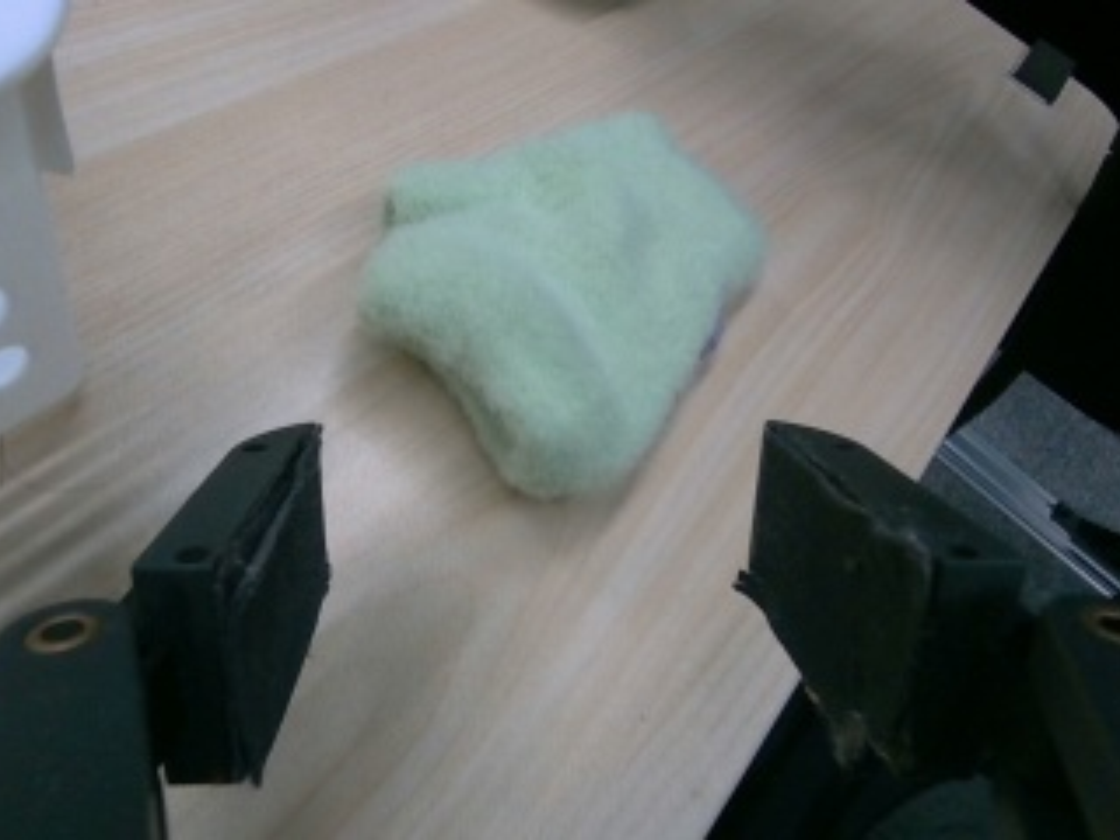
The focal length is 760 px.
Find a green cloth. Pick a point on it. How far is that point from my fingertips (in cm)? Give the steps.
Where the fingertips would meet: at (552, 463), depth: about 11.2 cm
Green cloth: at (561, 267), depth: about 16.4 cm
Ahead = object depth - fingertip depth = 16.4 - 11.2 = 5.2 cm
Right of the fingertips: about 0.7 cm
Down from the fingertips: about -3.9 cm
Total distance = sqrt(ahead^2 + right^2 + down^2) = sqrt(5.2^2 + 0.7^2 + (-3.9)^2) = 6.5 cm
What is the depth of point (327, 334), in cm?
16.5
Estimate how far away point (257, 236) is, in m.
0.173
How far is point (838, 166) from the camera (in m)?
0.258
